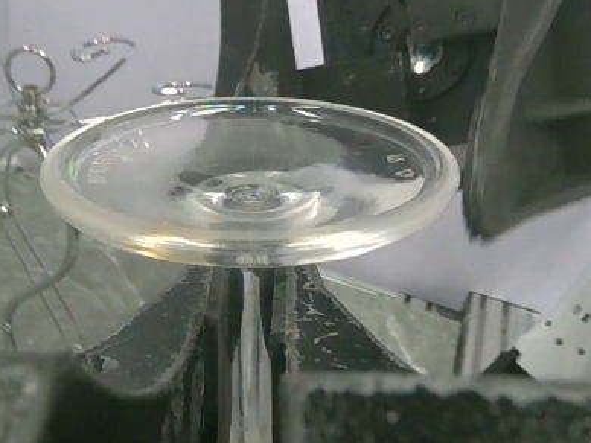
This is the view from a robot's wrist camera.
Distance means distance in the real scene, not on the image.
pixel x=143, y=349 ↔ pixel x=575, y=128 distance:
129 millimeters
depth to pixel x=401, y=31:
227 millimeters
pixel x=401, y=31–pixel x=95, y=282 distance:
639 millimeters
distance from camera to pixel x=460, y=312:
872 millimeters
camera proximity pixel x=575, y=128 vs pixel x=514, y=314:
Pixel x=575, y=128
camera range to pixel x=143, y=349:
85 millimeters
